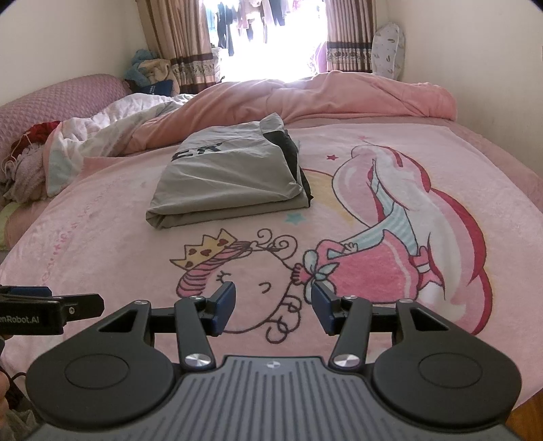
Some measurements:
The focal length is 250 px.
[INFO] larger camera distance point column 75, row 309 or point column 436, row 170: point column 436, row 170
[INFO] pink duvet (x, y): column 339, row 98
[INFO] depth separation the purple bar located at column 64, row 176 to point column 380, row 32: purple bar not found
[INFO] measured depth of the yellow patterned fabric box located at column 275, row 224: can't see any yellow patterned fabric box
